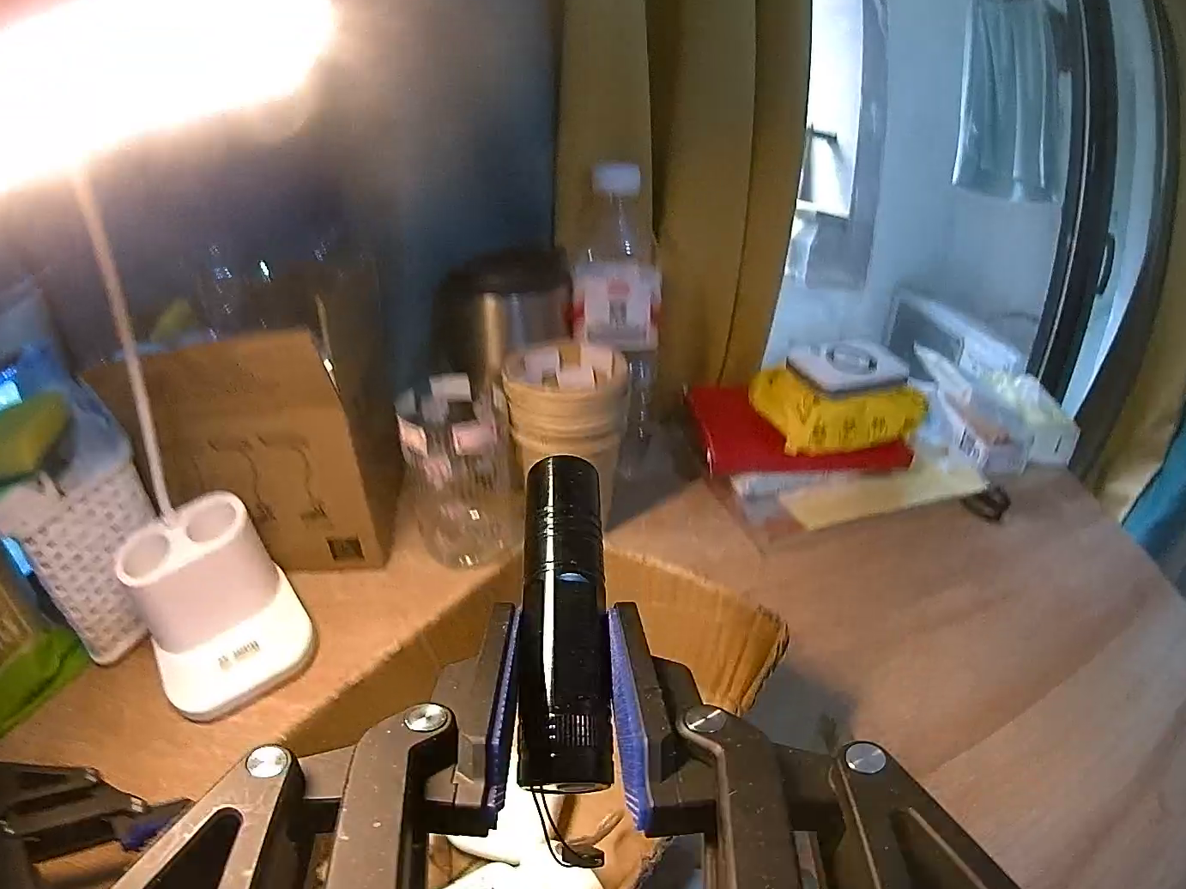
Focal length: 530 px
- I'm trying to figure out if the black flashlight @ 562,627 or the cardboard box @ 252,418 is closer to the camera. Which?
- The black flashlight
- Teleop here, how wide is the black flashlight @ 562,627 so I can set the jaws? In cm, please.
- 2.0 centimetres
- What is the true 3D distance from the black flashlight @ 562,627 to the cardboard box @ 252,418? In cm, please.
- 22.8 centimetres
